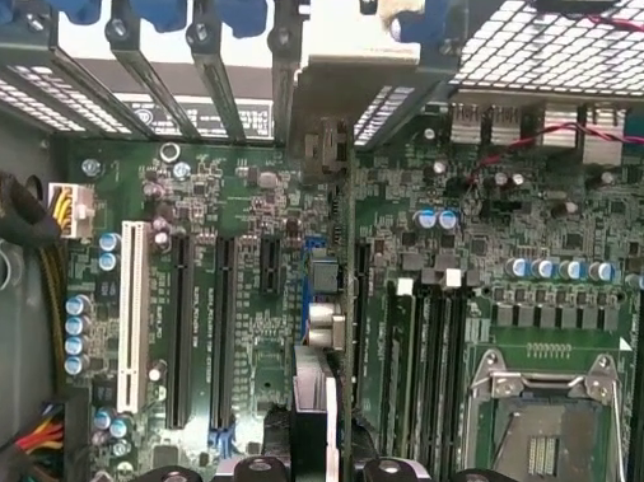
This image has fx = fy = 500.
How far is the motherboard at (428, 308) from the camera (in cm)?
24.1
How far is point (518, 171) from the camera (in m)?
0.236
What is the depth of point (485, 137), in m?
0.224
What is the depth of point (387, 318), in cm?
23.7
